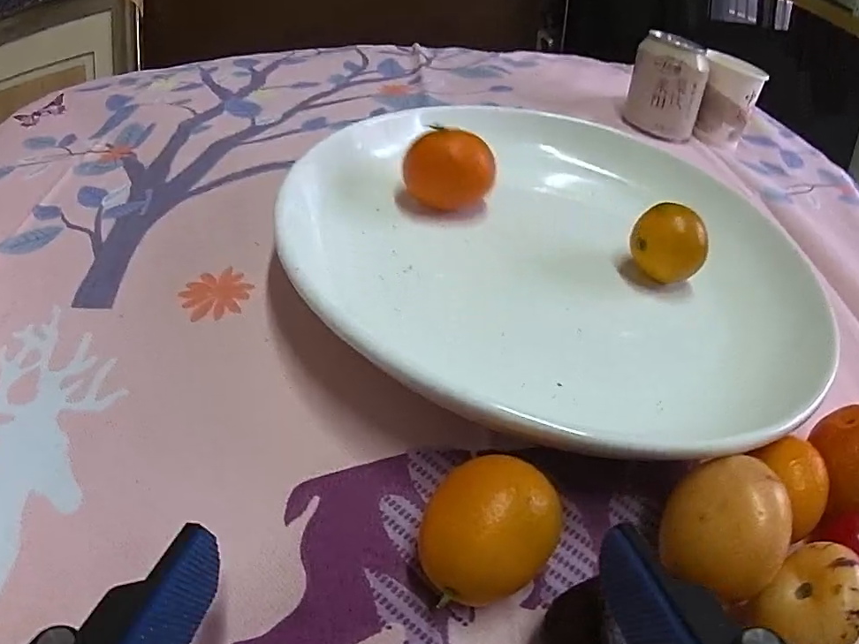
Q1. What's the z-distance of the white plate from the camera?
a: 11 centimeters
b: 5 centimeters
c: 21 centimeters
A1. c: 21 centimeters

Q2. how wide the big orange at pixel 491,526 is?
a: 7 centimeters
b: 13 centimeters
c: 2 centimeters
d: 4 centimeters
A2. d: 4 centimeters

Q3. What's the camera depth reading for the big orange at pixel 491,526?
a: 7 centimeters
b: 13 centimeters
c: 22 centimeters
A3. b: 13 centimeters

